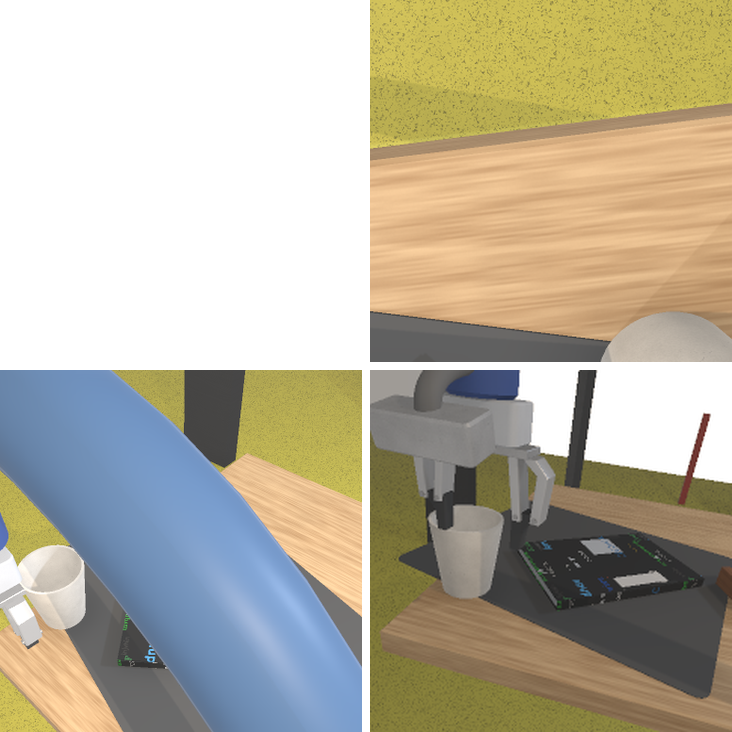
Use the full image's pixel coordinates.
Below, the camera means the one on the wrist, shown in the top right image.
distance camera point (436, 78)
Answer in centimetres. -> Roughly 93.0cm
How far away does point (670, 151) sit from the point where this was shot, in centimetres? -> Roughly 19.7cm
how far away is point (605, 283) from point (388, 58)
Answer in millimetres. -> Roughly 811mm
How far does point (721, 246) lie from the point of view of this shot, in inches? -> Roughly 8.2in
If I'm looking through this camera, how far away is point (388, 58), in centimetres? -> Roughly 91.1cm
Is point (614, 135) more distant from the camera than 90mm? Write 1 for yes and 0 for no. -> 1
